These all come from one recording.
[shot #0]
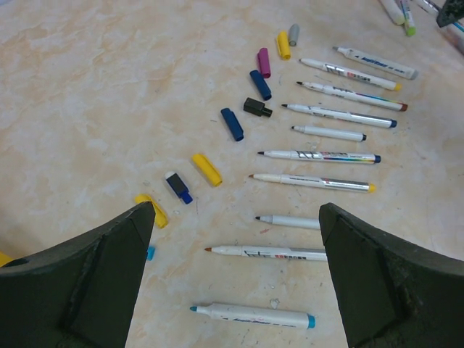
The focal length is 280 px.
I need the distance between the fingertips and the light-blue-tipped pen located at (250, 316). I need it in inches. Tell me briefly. approx 5.7 in
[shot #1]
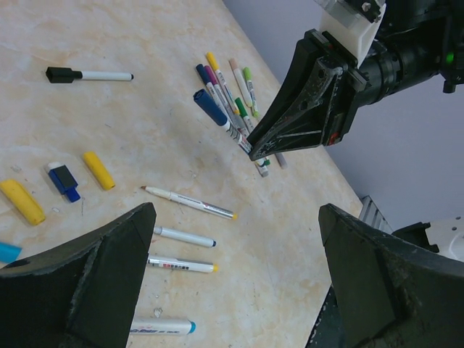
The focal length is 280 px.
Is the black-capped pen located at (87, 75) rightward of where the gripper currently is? No
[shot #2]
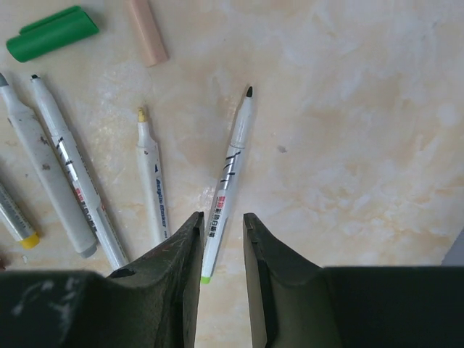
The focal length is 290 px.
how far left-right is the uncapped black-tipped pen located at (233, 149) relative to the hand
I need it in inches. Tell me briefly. Around 0.2 in right.
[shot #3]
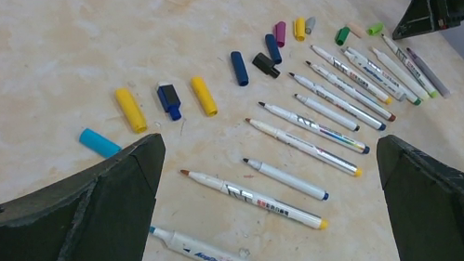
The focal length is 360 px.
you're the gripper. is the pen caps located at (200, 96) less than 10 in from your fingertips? Yes
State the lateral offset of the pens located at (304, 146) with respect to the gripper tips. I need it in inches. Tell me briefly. From here, 1.3 in right.
